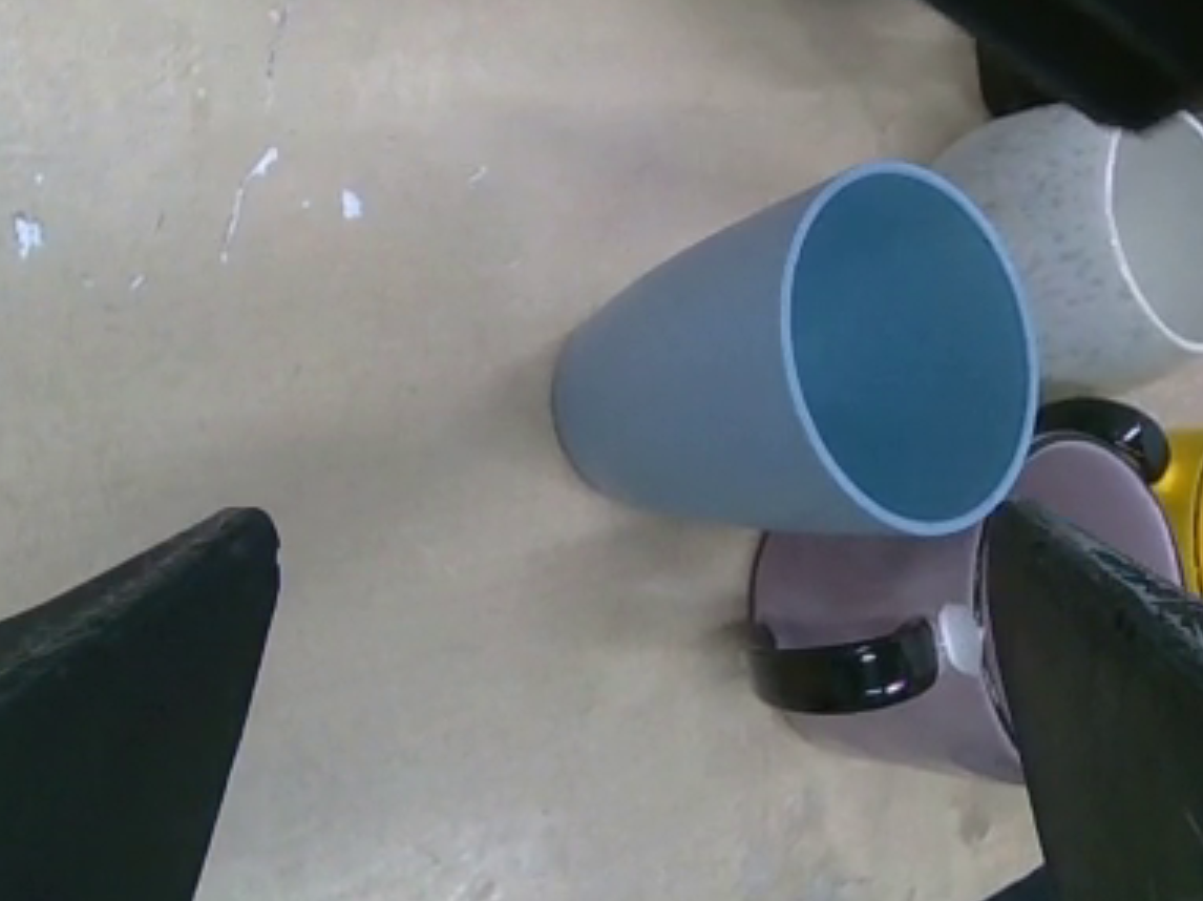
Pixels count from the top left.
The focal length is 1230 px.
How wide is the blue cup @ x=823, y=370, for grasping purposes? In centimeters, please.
It measures about 6.9 centimeters.
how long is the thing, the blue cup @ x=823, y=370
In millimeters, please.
I make the blue cup @ x=823, y=370 about 115 millimeters.
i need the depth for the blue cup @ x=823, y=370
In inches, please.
About 12.6 inches from the camera.
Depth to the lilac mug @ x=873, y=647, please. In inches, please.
Its depth is about 10.8 inches.
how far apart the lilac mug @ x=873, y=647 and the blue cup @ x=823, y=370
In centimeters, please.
My estimate is 7.6 centimeters.
